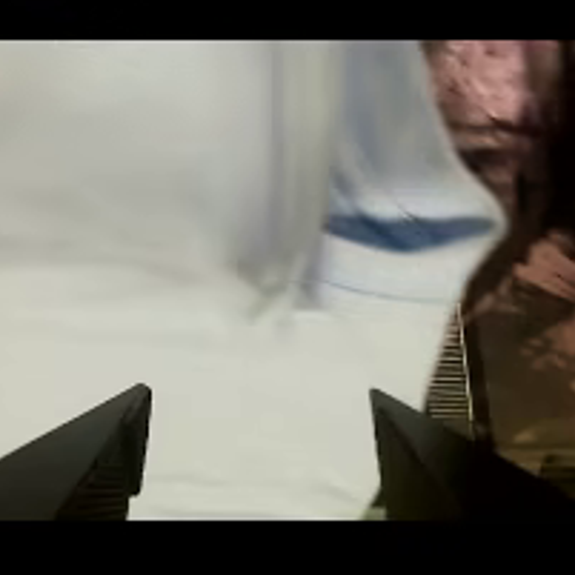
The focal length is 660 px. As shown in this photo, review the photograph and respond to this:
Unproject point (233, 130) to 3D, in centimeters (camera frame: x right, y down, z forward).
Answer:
(-1.7, -4.9, 20.7)

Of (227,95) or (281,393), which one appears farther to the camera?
(281,393)

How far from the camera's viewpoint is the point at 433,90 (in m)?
0.195

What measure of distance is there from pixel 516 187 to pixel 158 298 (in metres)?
0.137

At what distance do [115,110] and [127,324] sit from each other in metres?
0.100

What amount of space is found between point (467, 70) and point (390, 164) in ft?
0.117

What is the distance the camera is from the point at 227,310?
26.3 cm

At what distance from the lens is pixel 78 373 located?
29.6 cm

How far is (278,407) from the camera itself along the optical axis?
304 mm

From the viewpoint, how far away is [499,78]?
0.630 feet

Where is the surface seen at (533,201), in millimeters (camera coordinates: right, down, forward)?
(79, -28, 220)

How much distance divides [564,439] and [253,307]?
0.158 meters

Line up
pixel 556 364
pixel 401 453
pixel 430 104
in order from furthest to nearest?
pixel 556 364 → pixel 430 104 → pixel 401 453

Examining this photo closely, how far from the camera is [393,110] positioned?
20.0cm

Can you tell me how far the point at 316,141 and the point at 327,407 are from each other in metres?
0.138

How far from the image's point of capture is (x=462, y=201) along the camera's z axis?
0.221 m

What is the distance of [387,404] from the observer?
15.3 cm

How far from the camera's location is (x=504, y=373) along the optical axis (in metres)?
0.278

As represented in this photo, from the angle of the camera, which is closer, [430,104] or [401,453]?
[401,453]

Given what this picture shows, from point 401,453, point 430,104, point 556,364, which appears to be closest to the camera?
point 401,453

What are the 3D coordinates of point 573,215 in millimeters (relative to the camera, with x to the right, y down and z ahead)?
(93, -23, 222)

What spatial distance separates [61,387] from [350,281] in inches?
5.96
